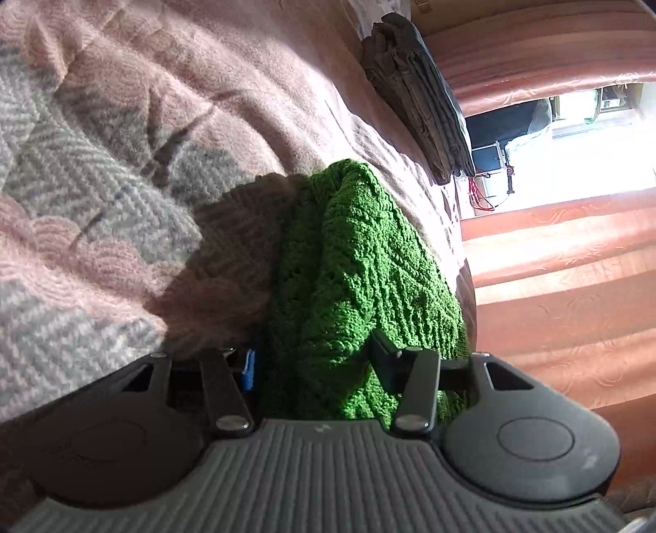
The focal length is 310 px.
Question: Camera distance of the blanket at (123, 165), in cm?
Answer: Estimated at 10.5 cm.

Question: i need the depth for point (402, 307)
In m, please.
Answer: It's about 0.184 m away.

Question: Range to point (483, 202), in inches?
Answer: Point (483, 202) sits about 71.0 in away.

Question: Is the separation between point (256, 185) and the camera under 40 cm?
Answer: yes

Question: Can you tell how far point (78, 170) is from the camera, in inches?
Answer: It's 3.4 in away.

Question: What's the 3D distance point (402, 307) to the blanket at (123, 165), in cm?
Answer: Somewhere around 17.0 cm.

